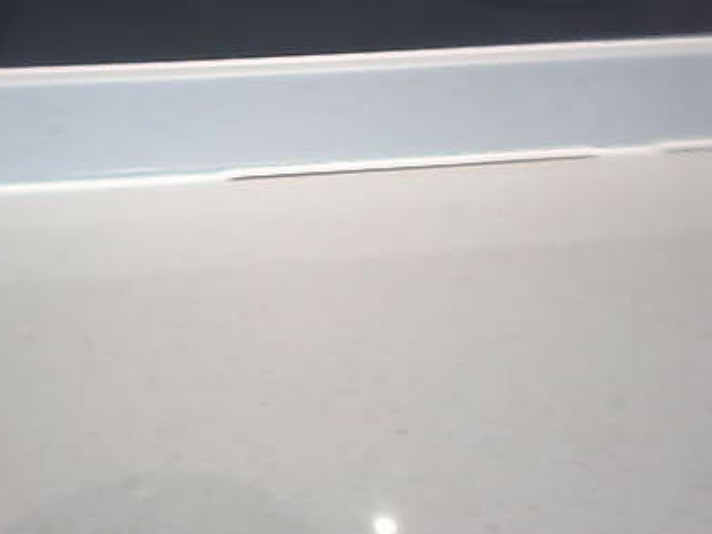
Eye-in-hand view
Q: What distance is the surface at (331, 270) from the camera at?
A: ~34.7 centimeters
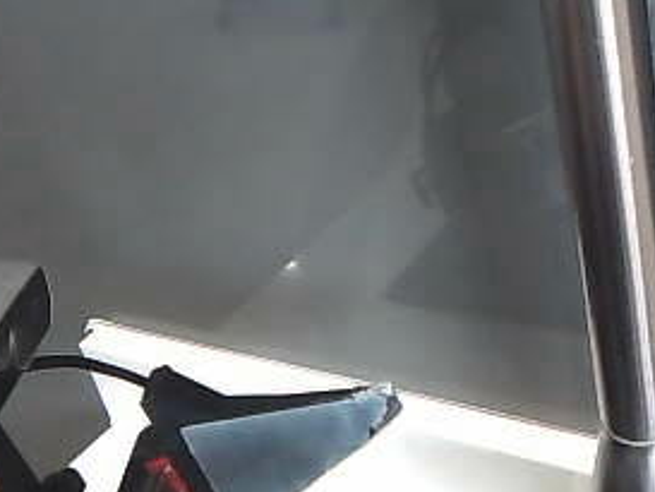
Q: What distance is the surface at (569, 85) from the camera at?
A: ~24.8 centimeters
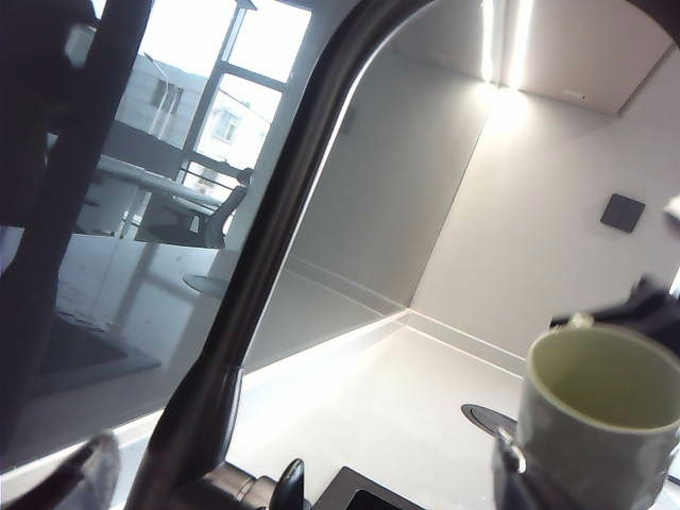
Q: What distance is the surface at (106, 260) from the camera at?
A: ~27.9 centimeters
